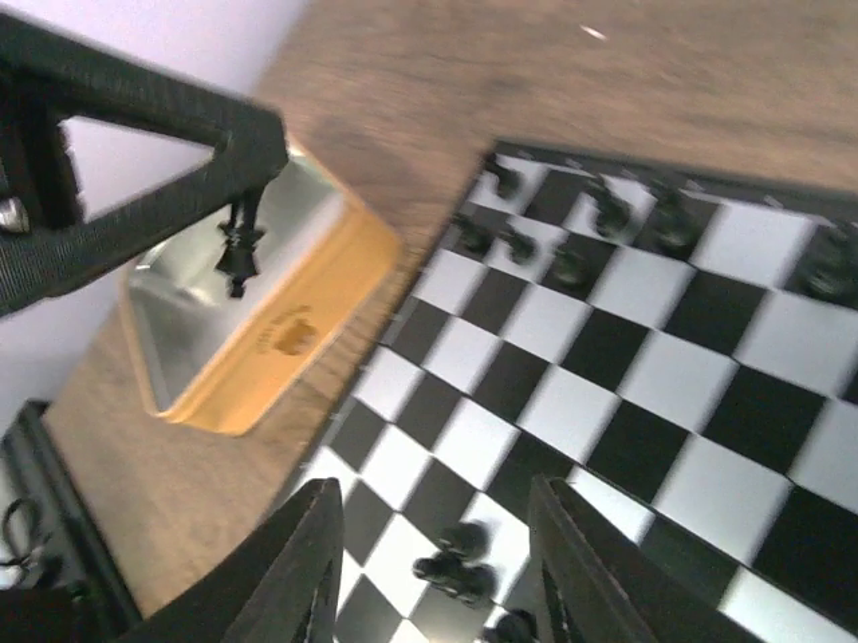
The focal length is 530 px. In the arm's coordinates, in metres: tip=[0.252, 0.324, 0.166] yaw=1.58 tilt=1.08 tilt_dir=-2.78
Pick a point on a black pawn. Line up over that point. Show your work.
Black pawn: pixel (507, 180)
Where the gripper would land: (625, 571)
Offset right in the picture ≈ -0.021 m
Offset up in the picture ≈ 0.189 m
Picture right, in the arm's axes = (cos(yaw), sin(yaw)) = (cos(1.58), sin(1.58)) = (-0.009, 1.000)
Picture up, in the arm's axes = (-sin(yaw), cos(yaw)) = (-1.000, -0.009)
Move = offset right * picture right + offset up * picture up = -0.021 * (-0.009, 1.000) + 0.189 * (-1.000, -0.009) = (-0.189, -0.023) m
New position = tip + move = (0.252, 0.324) + (-0.189, -0.023) = (0.063, 0.301) m
Length of the move = sqrt((-0.189)^2 + (-0.023)^2) = 0.190 m
Lined up to begin with (within 0.02 m)? 0.190 >= 0.02, so no
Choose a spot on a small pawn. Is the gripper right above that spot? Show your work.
Small pawn: pixel (523, 247)
Where the gripper would land: (625, 571)
Offset right in the picture ≈ -0.019 m
Offset up in the picture ≈ 0.145 m
Picture right, in the arm's axes = (cos(yaw), sin(yaw)) = (cos(1.58), sin(1.58)) = (-0.009, 1.000)
Picture up, in the arm's axes = (-sin(yaw), cos(yaw)) = (-1.000, -0.009)
Move = offset right * picture right + offset up * picture up = -0.019 * (-0.009, 1.000) + 0.145 * (-1.000, -0.009) = (-0.145, -0.020) m
New position = tip + move = (0.252, 0.324) + (-0.145, -0.020) = (0.107, 0.304) m
Length of the move = sqrt((-0.145)^2 + (-0.020)^2) = 0.146 m
Lined up (within 0.02 m)? 0.146 >= 0.02, so no
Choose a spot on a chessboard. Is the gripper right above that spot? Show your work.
Chessboard: pixel (630, 328)
Where the gripper would land: (625, 571)
Offset right in the picture ≈ 0.021 m
Offset up in the picture ≈ 0.093 m
Picture right, in the arm's axes = (cos(yaw), sin(yaw)) = (cos(1.58), sin(1.58)) = (-0.009, 1.000)
Picture up, in the arm's axes = (-sin(yaw), cos(yaw)) = (-1.000, -0.009)
Move = offset right * picture right + offset up * picture up = 0.021 * (-0.009, 1.000) + 0.093 * (-1.000, -0.009) = (-0.093, 0.020) m
New position = tip + move = (0.252, 0.324) + (-0.093, 0.020) = (0.159, 0.344) m
Length of the move = sqrt((-0.093)^2 + 0.020^2) = 0.095 m
Lined up (within 0.02 m)? 0.095 >= 0.02, so no
